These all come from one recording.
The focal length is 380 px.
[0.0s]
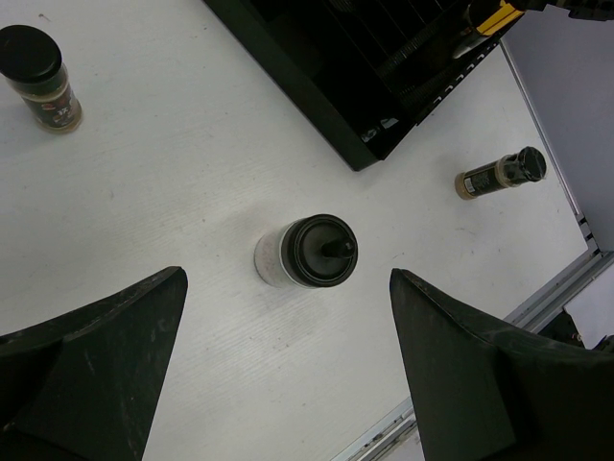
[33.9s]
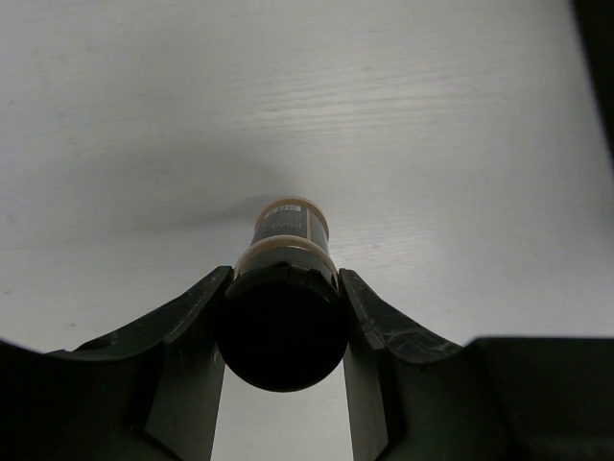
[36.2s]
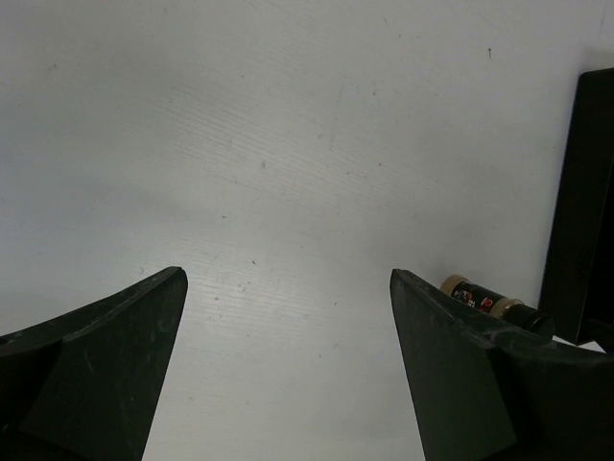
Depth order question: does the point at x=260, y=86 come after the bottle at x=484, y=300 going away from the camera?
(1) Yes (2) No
2
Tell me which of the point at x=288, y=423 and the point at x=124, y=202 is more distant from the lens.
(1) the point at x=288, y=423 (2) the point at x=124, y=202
1
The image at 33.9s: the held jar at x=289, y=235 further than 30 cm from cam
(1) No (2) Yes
1
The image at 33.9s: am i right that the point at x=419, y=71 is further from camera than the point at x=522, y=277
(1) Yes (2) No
2
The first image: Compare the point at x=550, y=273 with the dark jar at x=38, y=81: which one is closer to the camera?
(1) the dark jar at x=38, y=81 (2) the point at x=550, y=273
1
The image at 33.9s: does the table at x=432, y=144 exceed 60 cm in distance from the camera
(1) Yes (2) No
2
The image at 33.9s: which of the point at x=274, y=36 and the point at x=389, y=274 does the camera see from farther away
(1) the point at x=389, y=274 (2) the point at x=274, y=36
1
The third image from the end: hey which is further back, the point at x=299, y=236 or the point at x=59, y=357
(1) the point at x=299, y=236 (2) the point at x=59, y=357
1
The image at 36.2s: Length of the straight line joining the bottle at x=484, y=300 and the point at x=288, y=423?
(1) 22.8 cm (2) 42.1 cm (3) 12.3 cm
1
